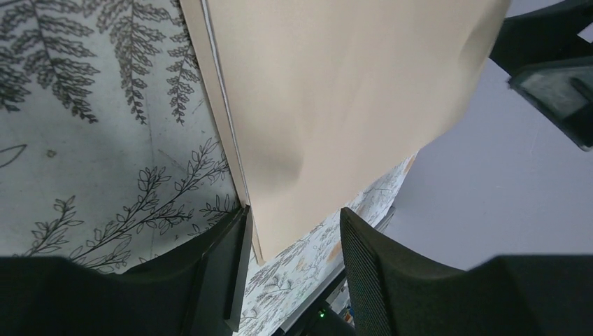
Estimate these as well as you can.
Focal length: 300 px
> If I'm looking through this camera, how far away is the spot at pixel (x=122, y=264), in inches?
4.1 inches
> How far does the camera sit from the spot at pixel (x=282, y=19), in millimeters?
102 millimeters
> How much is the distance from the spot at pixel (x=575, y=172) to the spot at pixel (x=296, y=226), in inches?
19.3 inches
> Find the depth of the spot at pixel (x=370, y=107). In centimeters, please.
17.8 centimeters
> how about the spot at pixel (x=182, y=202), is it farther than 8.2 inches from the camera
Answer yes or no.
No
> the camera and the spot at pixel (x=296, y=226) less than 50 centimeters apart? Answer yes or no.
Yes
